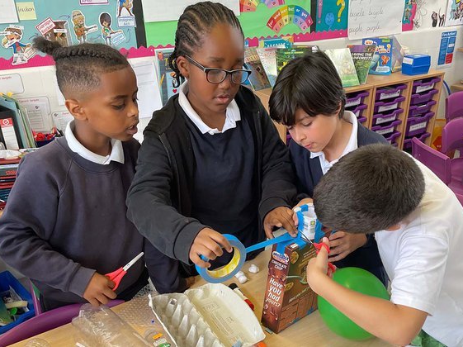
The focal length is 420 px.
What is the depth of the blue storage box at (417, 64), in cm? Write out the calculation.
Edges: (401, 65), (430, 65)
True span ≈ 22.9 cm
Span in the image = 430 - 401 = 29 px
Depth = focal length × true span / span in the image = 420 × 22.9 / 29 = 331.7 cm
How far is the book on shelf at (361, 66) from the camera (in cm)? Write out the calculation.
Edges: (352, 44), (364, 83)
True span ≈ 29.0 cm
Span in the image = √((364 - 352)² + (83 - 44)²) = 41 px
Depth = focal length × true span / span in the image = 420 × 29.0 / 41 = 297.1 cm
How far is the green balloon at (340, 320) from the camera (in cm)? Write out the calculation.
Edges: (364, 269), (337, 335)
True span ≈ 16.1 cm
Span in the image = √((364 - 337)² + (335 - 269)²) = 71 px
Depth = focal length × true span / span in the image = 420 × 16.1 / 71 = 95.2 cm
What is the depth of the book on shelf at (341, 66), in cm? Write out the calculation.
Edges: (336, 48), (349, 86)
True span ≈ 28.5 cm
Span in the image = √((349 - 336)² + (86 - 48)²) = 40 px
Depth = focal length × true span / span in the image = 420 × 28.5 / 40 = 299.2 cm
